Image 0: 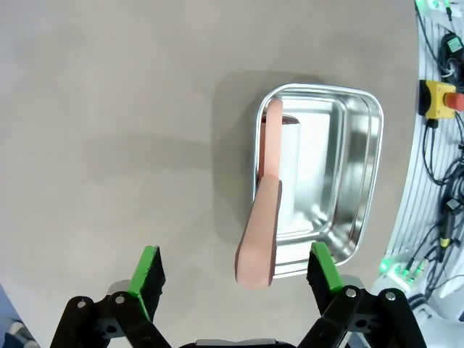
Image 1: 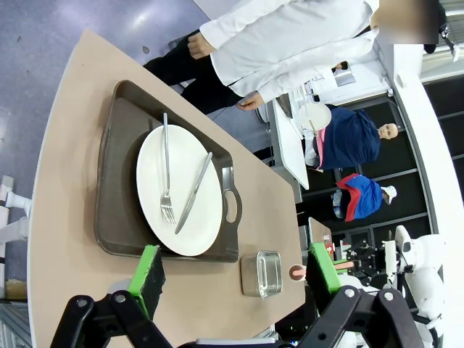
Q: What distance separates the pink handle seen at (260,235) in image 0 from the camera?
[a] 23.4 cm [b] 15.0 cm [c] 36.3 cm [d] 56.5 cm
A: b
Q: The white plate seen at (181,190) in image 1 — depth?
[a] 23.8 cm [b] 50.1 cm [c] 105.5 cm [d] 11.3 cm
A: b
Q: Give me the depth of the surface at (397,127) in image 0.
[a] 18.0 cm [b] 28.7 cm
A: b
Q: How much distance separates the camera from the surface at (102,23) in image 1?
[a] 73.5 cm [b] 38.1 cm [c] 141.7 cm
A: c
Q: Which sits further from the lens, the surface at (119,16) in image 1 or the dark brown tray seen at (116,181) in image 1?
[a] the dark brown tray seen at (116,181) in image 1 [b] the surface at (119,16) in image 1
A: b
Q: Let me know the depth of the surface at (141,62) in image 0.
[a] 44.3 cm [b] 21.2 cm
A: b
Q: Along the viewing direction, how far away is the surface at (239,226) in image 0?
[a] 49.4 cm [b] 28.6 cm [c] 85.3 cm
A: b
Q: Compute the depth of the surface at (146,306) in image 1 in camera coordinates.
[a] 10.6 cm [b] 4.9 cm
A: a
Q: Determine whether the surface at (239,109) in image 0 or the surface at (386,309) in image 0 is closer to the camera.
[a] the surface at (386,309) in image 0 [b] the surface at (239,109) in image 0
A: a
